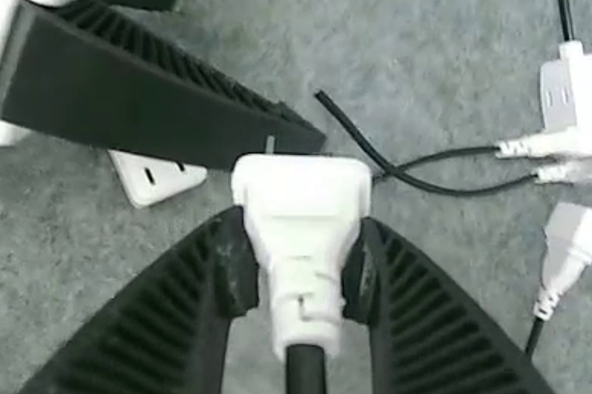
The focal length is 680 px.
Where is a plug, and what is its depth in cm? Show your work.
Position in the image: (300, 204)
Edges: (302, 155), (302, 344)
Size in the image = 344 - 155 = 189 px
True size ≈ 3.4 cm
Depth = focal length · true size / size in the image = 680 · 3.4 / 189 = 12.2 cm
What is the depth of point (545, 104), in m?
0.346
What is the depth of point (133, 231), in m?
0.277
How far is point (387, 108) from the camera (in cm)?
31.9
